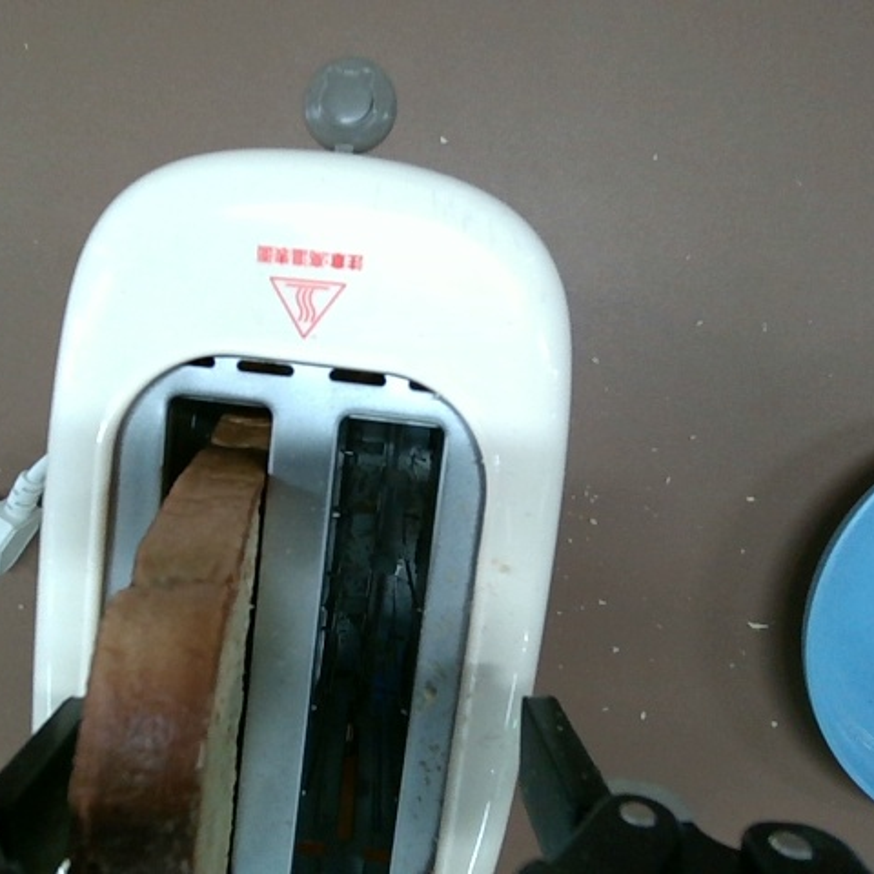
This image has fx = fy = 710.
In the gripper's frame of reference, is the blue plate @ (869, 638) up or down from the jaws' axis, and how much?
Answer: Down 0.041m.
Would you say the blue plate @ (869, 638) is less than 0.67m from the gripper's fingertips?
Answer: Yes.
